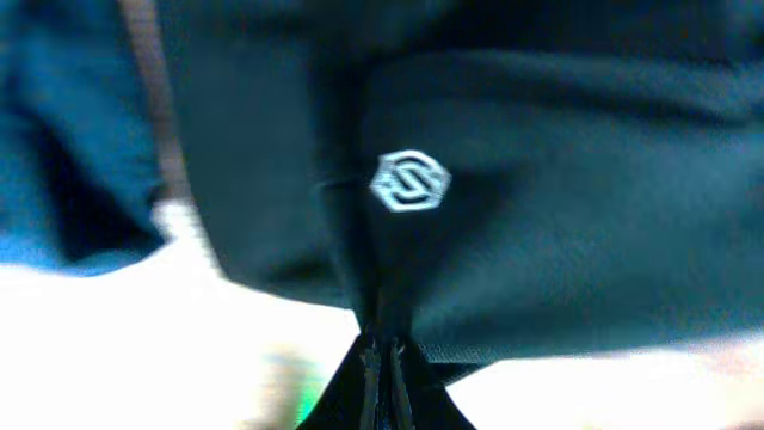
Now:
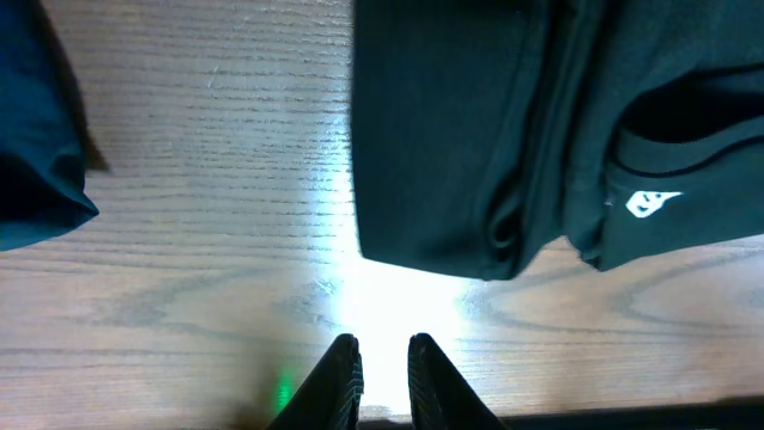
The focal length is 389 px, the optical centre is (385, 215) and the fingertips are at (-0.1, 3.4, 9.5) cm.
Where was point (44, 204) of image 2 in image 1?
[126, 233]
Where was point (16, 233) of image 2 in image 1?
[109, 259]
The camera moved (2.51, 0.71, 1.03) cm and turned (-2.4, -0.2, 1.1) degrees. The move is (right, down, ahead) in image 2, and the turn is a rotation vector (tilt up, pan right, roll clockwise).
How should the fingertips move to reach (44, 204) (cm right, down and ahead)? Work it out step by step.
In image 1: (126, 233)
Lens distortion: small
Without the rotation = (126, 233) rotated by (2.4, 0.2, -1.1) degrees = (129, 222)
Shift in x = 129 - 44 = 85 px
Pixels from centre = 129 - 385 = -256 px
Depth = (focal length * move right - pixels from centre * move ahead) / shift = (389 * 2.51 - (-256) * 1.03) / 85 = (976.39 - (-263.68)) / 85 = 1240.07 / 85 = 14.6 cm
Right of the camera ~ -13.0 cm
Down from the camera ~ -0.4 cm
Offset = (right, down, depth) - fingertips = (-13.0, -0.4, 14.6) - (-0.1, 3.4, 9.5) = (-12.9, -3.8, 5.1) cm
Would the fingertips close on that exact spot? no
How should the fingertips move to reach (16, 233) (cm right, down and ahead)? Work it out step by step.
In image 1: (109, 259)
Lens distortion: small
Without the rotation = (109, 259) rotated by (2.4, 0.2, -1.1) degrees = (113, 248)
Shift in x = 113 - 16 = 97 px
Pixels from centre = 113 - 385 = -272 px
Depth = (focal length * move right - pixels from centre * move ahead) / shift = (389 * 2.51 - (-272) * 1.03) / 97 = (976.39 - (-280.16)) / 97 = 1256.55 / 97 = 13.0 cm
Right of the camera ~ -12.5 cm
Down from the camera ~ 0.6 cm
Offset = (right, down, depth) - fingertips = (-12.5, 0.6, 13.0) - (-0.1, 3.4, 9.5) = (-12.4, -2.8, 3.5) cm
Would the fingertips close on that exact spot? no
